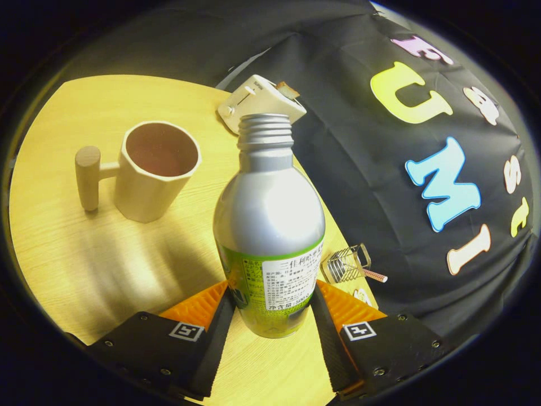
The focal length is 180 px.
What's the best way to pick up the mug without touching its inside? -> Grip it by the handle on its side and keep it upright as you lift.
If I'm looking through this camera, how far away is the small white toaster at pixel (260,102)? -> 0.377 metres
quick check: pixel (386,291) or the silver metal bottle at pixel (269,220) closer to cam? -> the silver metal bottle at pixel (269,220)
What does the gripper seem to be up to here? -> It seems to be grasping or holding a metal bottle, perhaps to pick it up or put it down.
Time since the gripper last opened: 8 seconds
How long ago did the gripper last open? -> The gripper last opened 8 seconds ago.
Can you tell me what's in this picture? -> A gripper with black and orange fingers is at a silver and green bottle over a yellow wooden table with a beige mug and a small white appliance, beside black cloth with colorful letters.
